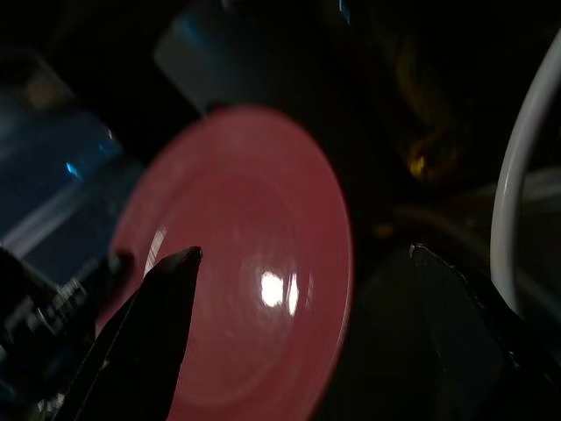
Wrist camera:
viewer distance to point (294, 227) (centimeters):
19.9
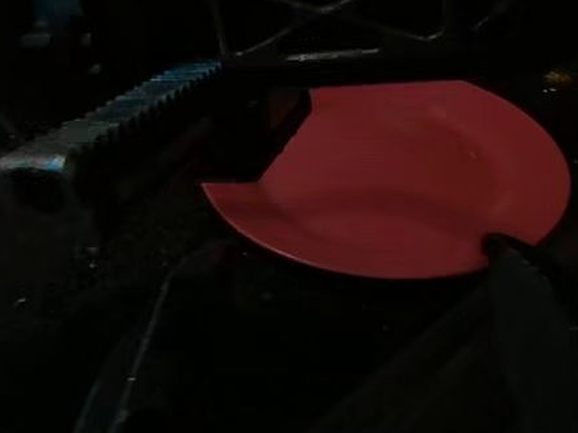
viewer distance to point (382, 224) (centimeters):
27.7
